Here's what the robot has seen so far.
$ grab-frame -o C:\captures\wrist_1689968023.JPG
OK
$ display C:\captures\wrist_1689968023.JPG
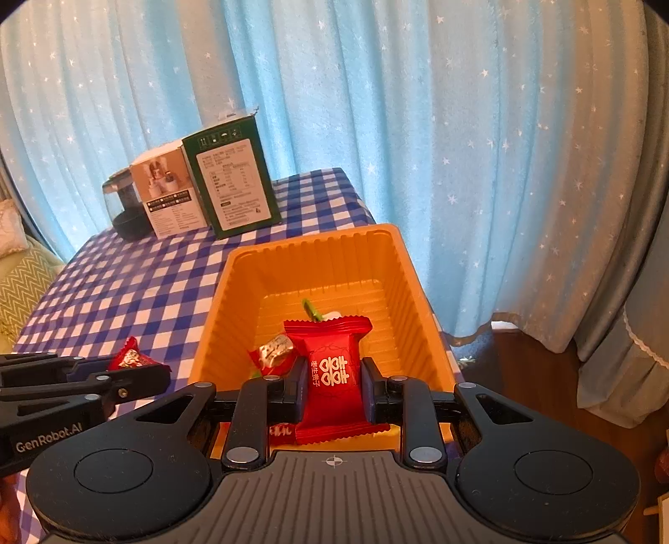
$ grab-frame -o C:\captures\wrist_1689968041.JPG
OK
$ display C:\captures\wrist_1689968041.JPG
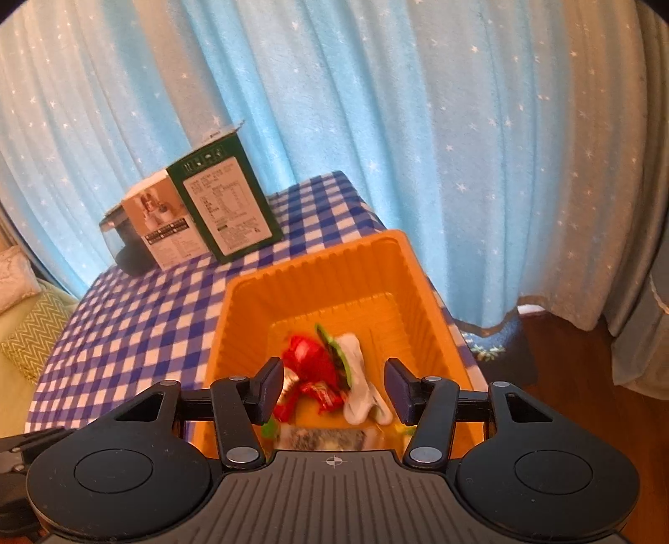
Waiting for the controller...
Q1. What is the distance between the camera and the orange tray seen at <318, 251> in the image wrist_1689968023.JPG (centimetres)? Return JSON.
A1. {"value_cm": 38.6}

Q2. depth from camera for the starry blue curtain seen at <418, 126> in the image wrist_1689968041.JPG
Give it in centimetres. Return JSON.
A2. {"value_cm": 65.2}

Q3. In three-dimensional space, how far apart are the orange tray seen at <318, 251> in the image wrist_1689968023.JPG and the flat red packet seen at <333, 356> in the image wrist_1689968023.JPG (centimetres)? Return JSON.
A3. {"value_cm": 26.3}

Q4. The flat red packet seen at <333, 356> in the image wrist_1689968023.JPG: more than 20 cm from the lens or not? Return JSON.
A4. {"value": false}

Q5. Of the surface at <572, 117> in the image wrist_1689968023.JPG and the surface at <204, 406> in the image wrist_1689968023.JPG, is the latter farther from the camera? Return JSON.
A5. {"value": false}

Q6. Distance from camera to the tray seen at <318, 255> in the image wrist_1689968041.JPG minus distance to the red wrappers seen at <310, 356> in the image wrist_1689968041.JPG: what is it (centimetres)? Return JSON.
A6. {"value_cm": 7.8}

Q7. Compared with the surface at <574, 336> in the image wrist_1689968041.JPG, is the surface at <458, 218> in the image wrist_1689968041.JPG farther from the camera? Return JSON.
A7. {"value": false}

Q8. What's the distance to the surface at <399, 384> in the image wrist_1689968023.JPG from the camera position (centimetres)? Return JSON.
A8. {"value_cm": 9.6}

